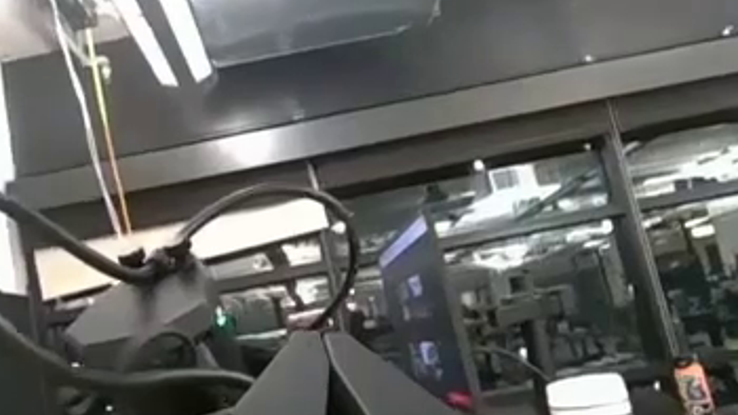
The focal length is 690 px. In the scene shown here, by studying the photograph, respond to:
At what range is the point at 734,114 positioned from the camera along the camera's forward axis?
14.342 ft

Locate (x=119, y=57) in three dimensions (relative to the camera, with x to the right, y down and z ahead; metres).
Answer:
(-1.613, -0.968, 4.264)

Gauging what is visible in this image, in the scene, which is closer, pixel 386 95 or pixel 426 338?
pixel 426 338

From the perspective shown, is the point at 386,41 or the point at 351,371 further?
the point at 386,41

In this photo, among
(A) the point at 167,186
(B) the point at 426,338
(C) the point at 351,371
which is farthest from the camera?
(A) the point at 167,186

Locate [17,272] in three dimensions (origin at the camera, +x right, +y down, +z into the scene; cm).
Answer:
(-169.8, 31.3, 308.4)

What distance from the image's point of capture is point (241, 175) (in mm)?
4174

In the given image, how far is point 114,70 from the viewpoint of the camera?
4.250m

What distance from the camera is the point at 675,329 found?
4.086 m

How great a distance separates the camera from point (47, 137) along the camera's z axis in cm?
410.6

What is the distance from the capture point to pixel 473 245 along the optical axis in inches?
170.37

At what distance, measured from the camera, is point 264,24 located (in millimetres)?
4015

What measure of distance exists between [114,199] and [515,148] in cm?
246.1

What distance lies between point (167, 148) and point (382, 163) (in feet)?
4.391

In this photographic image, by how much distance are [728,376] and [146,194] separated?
10.986 feet

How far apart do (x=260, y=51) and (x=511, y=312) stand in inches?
123.00

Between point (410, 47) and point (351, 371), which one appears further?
point (410, 47)

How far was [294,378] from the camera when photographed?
0.085m

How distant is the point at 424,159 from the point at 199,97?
1450 mm

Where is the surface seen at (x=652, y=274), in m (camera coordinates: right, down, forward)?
(1.597, 0.395, 4.185)

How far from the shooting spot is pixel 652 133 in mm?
4415

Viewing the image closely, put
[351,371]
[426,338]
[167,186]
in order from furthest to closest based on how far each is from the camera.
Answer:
[167,186] > [426,338] > [351,371]

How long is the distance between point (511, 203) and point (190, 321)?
4.202 meters
